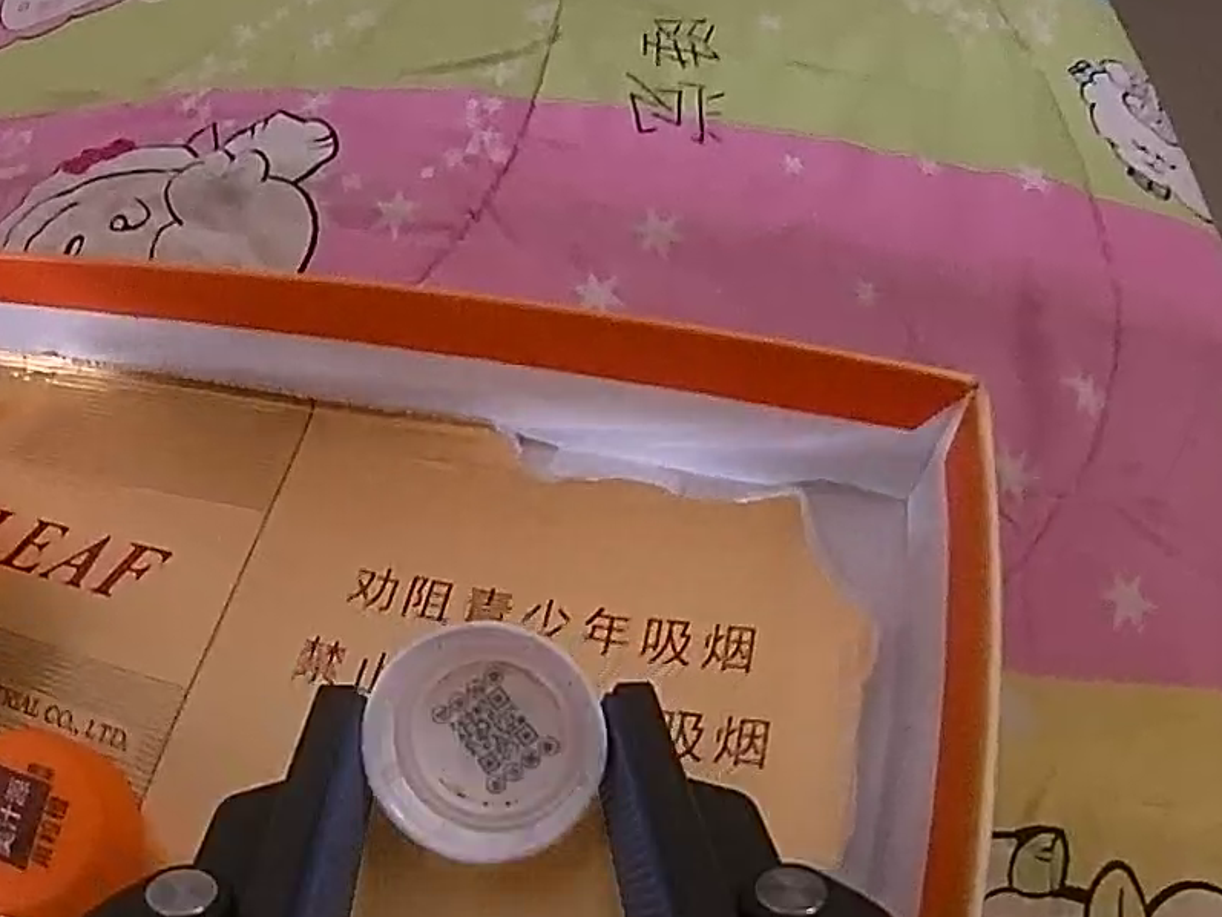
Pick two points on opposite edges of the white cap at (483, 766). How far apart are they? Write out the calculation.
Real span ≈ 3.1 cm
Edge pixels: (483, 623), (483, 864)
Apparent span = 864 − 623 = 241 px
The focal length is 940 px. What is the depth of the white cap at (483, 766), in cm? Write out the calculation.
Depth = focal length × real span ÷ apparent span = 940 × 3.1 ÷ 241 = 12.1 cm
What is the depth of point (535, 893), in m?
0.122
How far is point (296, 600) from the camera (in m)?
0.152
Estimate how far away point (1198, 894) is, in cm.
10.8
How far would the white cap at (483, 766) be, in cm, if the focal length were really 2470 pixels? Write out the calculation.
Depth = focal length × real span ÷ apparent span = 2470 × 3.1 ÷ 241 = 31.8 cm
